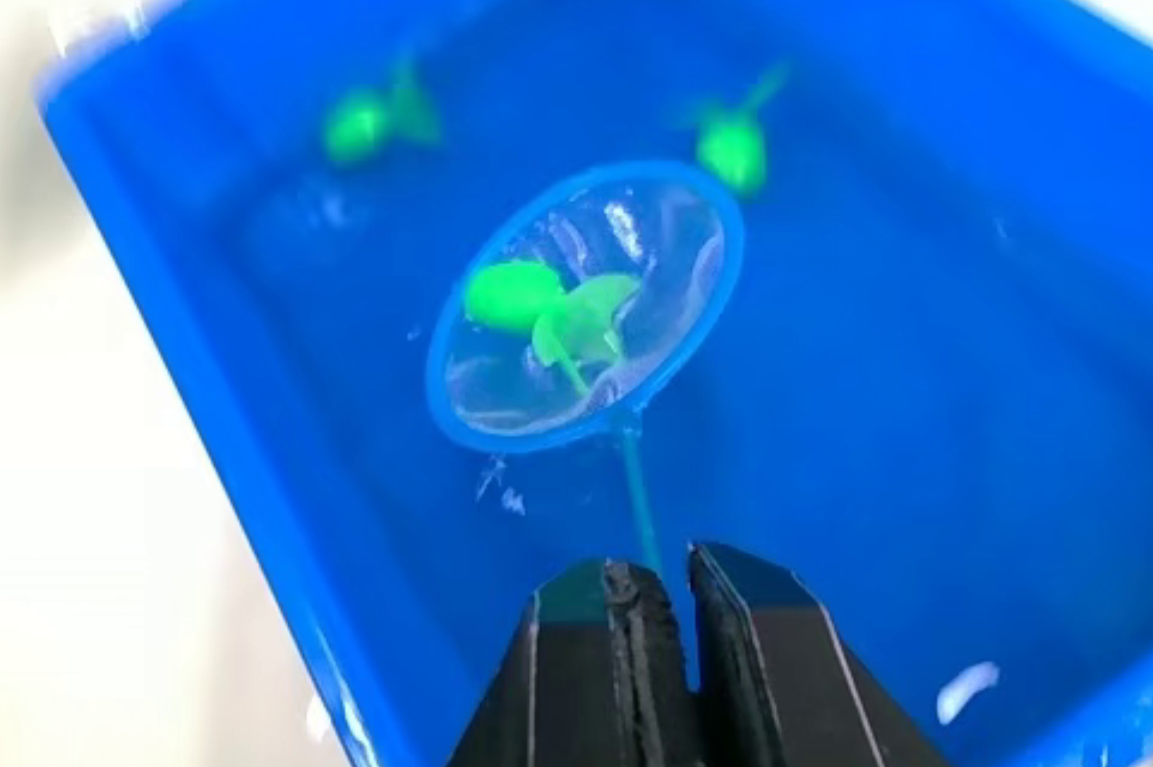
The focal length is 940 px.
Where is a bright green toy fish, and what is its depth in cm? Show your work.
Position in the image: (367, 121)
Edge pixels: (326, 150), (427, 99)
Apparent span = √((427 − 326)² + (150 − 99)²) = 113 px
Physical span ≈ 3.4 cm
Distance = focal length × physical span / apparent span = 940 × 3.4 / 113 = 28.3 cm
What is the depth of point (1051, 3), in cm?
18.0
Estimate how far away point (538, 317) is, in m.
0.204
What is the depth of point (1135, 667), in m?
0.128
